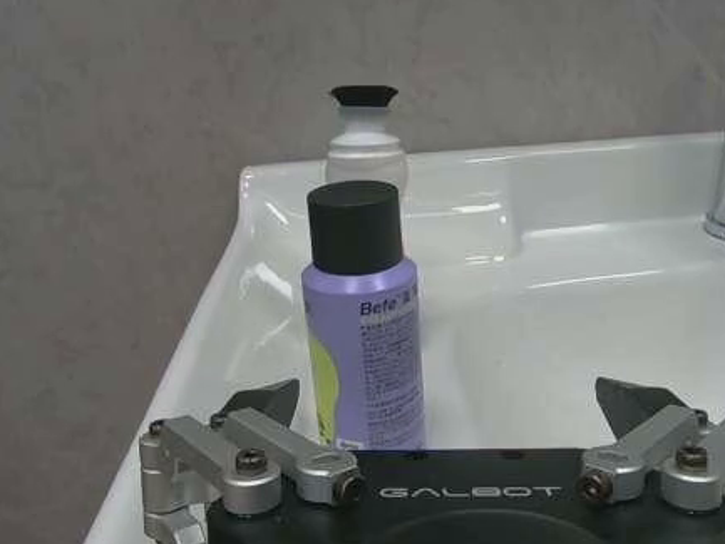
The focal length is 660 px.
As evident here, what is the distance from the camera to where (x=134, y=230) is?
56.9 cm

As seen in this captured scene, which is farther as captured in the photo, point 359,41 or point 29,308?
point 29,308

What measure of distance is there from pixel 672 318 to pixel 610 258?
0.064m

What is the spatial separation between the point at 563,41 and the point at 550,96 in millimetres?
45

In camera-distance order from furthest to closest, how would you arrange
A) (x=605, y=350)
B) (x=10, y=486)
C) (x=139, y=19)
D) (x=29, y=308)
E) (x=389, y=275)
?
1. (x=10, y=486)
2. (x=29, y=308)
3. (x=139, y=19)
4. (x=605, y=350)
5. (x=389, y=275)

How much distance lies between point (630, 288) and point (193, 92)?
0.368m

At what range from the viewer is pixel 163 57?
51.7 cm

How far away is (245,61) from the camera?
1.703ft

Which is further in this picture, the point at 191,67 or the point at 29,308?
the point at 29,308

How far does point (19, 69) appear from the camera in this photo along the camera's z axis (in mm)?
518

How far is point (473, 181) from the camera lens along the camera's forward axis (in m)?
0.529

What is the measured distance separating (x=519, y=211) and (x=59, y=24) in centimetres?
38.5

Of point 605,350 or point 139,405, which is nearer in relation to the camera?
point 605,350

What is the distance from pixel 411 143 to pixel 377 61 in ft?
0.236

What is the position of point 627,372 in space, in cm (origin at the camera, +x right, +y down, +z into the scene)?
(19.2, 7.3, 46.7)

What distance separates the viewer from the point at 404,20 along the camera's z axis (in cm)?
51.0

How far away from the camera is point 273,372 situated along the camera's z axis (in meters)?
0.368

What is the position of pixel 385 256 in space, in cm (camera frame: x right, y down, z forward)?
(0.9, -0.6, 24.3)

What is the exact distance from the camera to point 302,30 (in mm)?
511

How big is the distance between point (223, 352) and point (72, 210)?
29.7 cm

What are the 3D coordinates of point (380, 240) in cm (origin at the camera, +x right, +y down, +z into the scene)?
(0.7, -1.2, 24.0)

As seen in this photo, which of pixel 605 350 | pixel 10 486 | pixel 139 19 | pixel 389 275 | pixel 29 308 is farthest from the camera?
pixel 10 486

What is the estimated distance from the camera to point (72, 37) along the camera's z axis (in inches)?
20.08
